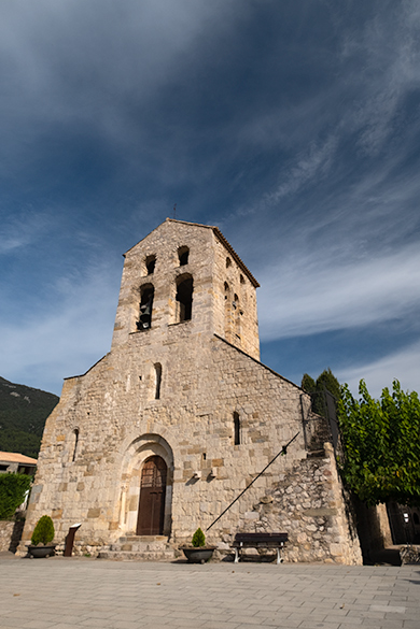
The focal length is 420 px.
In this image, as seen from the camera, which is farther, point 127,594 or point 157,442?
point 157,442

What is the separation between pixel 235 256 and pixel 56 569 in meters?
14.3

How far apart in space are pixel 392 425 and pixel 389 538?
1384 centimetres

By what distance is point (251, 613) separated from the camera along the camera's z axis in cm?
644

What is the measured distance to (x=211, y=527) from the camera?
14.6 meters

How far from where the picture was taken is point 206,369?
54.8 ft

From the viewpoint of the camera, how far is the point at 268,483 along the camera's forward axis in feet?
45.7

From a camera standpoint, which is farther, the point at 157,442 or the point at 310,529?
the point at 157,442

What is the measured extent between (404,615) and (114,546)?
40.0 ft

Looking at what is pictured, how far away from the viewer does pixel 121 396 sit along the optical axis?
18.4 meters

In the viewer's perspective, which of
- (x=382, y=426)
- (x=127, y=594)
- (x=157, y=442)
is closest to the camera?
(x=127, y=594)

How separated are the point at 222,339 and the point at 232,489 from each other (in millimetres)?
5203

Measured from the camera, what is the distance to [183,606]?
701 cm

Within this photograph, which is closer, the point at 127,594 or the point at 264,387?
the point at 127,594

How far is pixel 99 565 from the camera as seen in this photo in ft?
44.1

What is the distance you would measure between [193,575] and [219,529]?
3984 millimetres

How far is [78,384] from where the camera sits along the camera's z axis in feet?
64.6

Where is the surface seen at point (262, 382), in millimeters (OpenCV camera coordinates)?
(1867, 2371, 15213)

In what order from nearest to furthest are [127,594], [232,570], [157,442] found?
1. [127,594]
2. [232,570]
3. [157,442]

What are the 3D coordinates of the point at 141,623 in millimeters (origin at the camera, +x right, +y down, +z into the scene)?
(-873, 4016, 6088)

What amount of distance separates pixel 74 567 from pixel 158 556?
2.73 meters

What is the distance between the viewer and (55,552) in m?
17.1

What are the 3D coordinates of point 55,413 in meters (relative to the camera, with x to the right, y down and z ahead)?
(-6.76, 4.30, 19.73)
